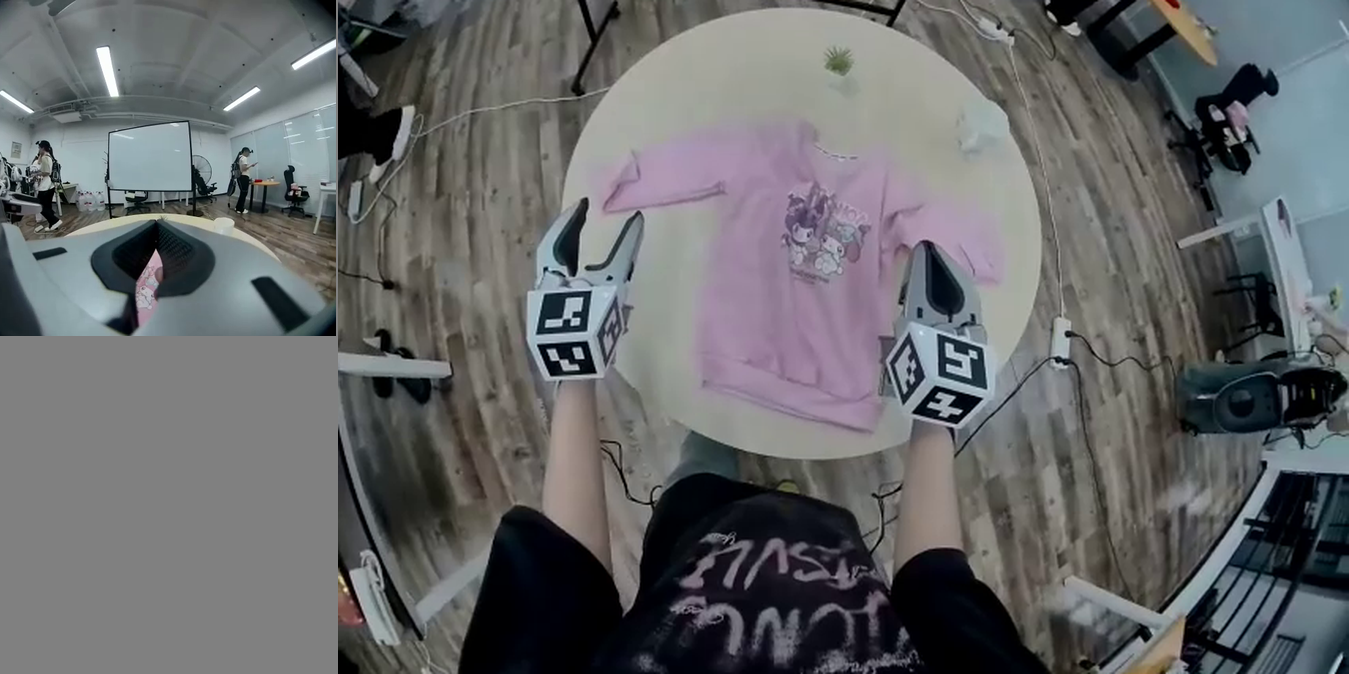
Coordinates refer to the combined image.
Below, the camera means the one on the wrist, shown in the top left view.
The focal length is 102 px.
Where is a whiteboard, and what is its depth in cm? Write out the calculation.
Location: (149, 156)
Endpoints: (150, 125), (150, 190)
Size in pixels = 190 - 125 = 65 px
True size ≈ 86.9 cm
Distance from the camera = focal length · true size / size in pixels = 102 · 86.9 / 65 = 136.4 cm
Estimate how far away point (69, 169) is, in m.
2.800
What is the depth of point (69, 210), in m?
2.311
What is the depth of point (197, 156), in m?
2.223
